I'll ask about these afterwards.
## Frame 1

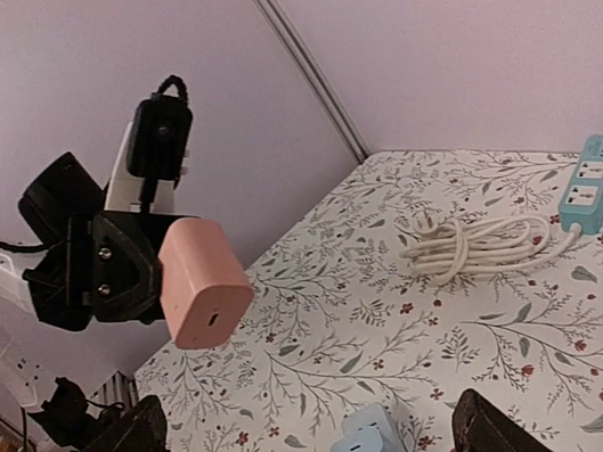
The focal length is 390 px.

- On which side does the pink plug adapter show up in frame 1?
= left
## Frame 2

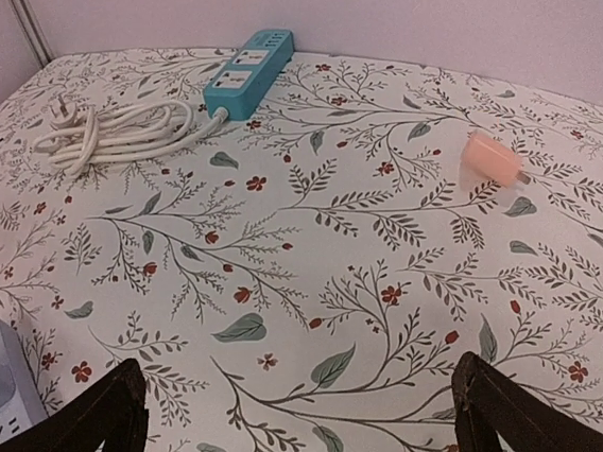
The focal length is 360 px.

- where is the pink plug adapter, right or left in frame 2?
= right
